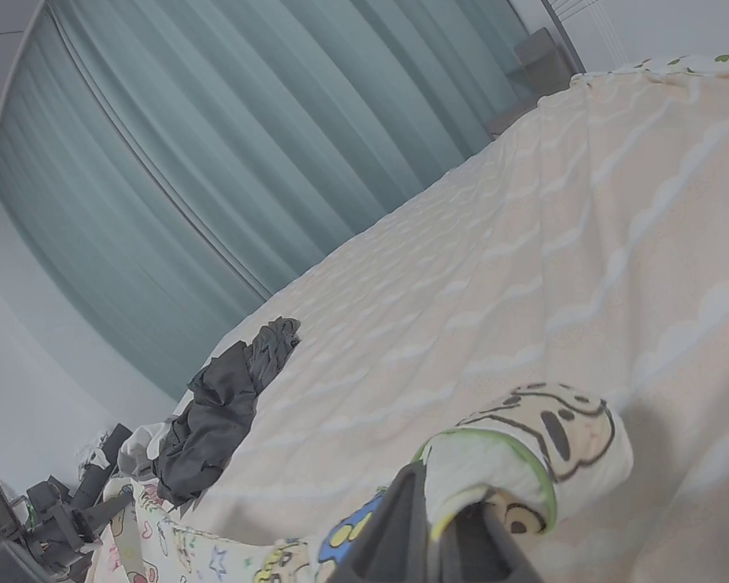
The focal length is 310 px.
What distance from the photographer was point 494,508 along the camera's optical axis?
5.9 centimetres

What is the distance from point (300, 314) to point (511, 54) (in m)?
1.316

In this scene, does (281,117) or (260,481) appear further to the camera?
(281,117)

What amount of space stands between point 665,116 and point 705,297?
166 mm

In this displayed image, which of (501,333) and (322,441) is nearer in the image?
(501,333)

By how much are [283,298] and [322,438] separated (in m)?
0.897

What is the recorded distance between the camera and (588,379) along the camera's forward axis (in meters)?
0.156

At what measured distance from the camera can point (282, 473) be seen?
33.9cm

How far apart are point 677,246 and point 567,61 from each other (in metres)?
1.070

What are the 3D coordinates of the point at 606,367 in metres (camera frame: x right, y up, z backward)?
(0.150, -0.048, -0.150)

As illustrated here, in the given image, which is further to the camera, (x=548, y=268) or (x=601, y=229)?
(x=548, y=268)

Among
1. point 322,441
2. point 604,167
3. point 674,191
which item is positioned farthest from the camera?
point 322,441

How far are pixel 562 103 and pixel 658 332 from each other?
0.427m

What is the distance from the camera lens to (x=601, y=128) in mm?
220

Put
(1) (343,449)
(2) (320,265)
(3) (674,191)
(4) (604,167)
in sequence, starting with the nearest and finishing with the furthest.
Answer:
(3) (674,191) < (4) (604,167) < (1) (343,449) < (2) (320,265)

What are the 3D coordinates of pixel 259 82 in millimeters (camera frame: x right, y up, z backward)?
(-482, 888, -1170)

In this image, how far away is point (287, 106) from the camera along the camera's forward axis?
1213mm

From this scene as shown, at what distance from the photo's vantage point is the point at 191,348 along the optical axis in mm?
2022

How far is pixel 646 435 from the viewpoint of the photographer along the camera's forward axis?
10.3 cm

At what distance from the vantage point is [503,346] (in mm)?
239

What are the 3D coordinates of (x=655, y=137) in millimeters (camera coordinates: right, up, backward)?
(213, 122, -151)

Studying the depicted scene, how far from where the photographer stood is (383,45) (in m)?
1.040

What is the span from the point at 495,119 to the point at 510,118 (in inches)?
7.10
